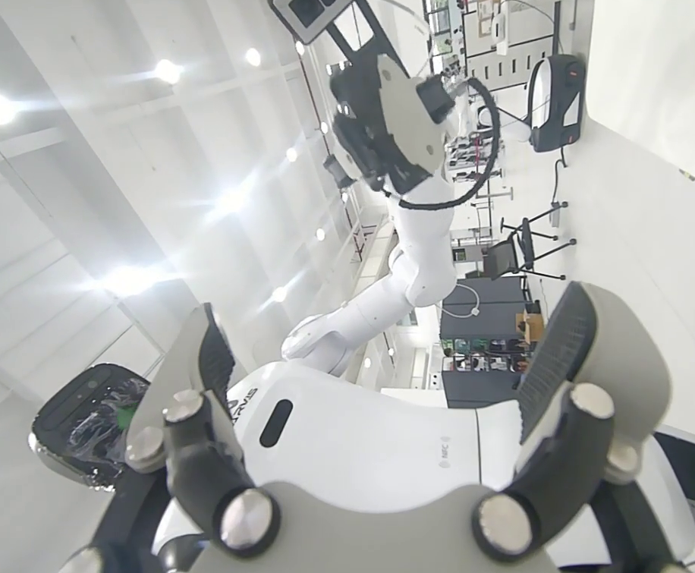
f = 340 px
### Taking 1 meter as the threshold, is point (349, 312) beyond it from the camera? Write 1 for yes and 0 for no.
0

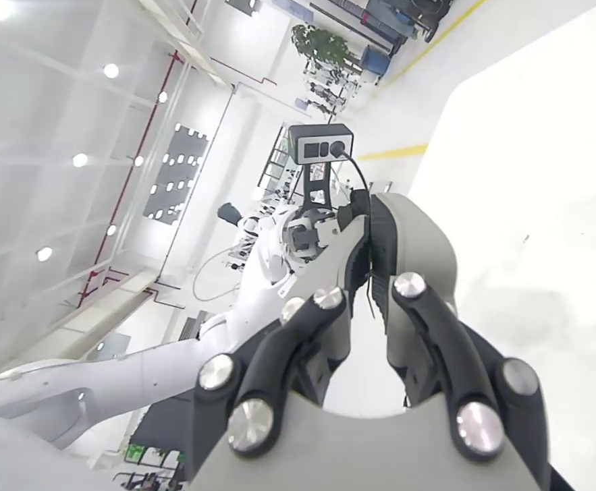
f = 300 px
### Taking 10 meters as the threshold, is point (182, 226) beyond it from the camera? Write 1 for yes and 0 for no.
0

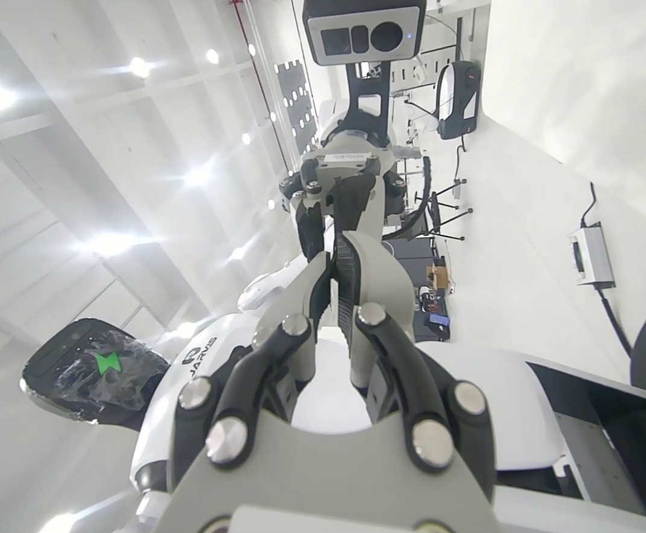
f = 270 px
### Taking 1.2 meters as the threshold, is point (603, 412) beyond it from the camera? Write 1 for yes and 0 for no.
0

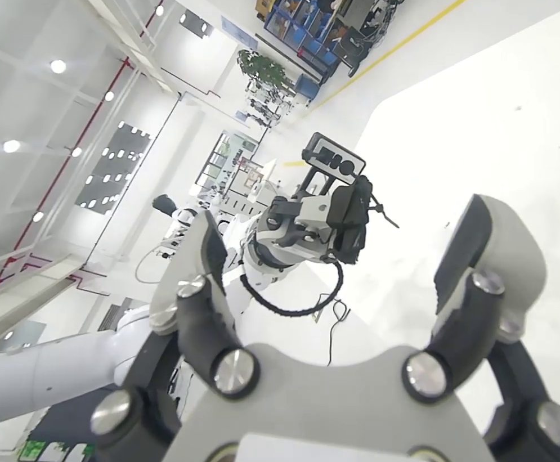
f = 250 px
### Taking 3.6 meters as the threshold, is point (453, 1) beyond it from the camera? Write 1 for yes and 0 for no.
0

